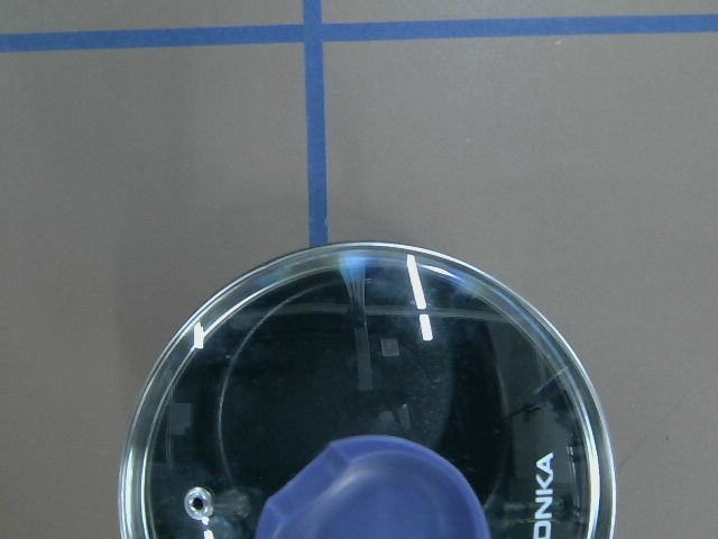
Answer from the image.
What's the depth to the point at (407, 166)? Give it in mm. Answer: 281 millimetres
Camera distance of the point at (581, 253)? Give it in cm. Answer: 28.1 centimetres
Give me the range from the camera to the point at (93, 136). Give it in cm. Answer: 28.0 centimetres
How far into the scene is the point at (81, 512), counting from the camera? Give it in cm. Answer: 27.3 centimetres
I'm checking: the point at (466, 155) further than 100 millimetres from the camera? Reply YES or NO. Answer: YES
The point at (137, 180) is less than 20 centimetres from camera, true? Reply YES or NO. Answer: NO
